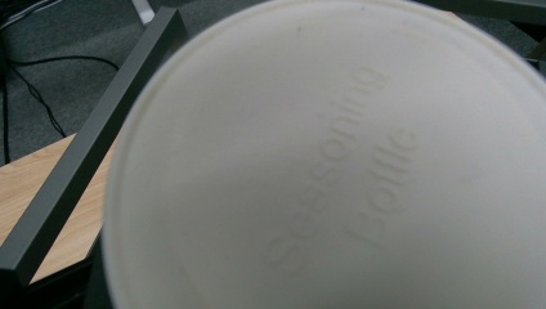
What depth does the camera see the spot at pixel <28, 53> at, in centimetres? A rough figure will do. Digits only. 157
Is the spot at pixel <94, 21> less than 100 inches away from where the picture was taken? Yes
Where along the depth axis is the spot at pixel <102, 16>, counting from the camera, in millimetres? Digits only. 1697
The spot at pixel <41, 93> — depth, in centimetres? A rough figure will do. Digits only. 145
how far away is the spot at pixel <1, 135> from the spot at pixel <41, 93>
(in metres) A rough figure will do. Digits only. 0.27
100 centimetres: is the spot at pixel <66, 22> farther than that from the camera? Yes
